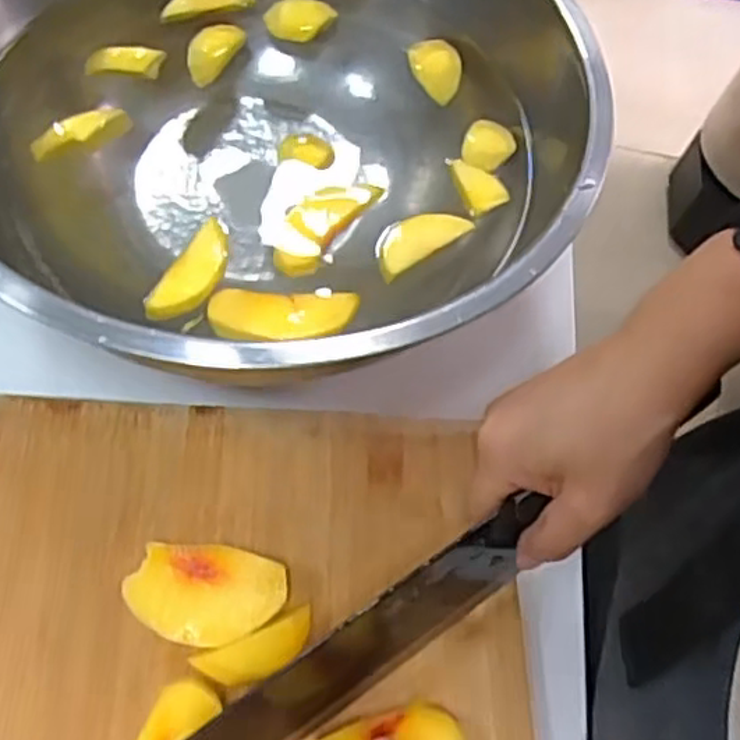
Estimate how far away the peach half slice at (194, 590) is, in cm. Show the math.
Opposite edges: (121, 593), (287, 600)
Actual span ~ 8.0 cm
Apparent span = sqrt((287 - 121)**2 + (600 - 593)**2) = 166 px
Focal length ~ 840 px
Distance from the camera = focal length * actual span / apparent span = 840 * 8.0 / 166 = 40.5 cm
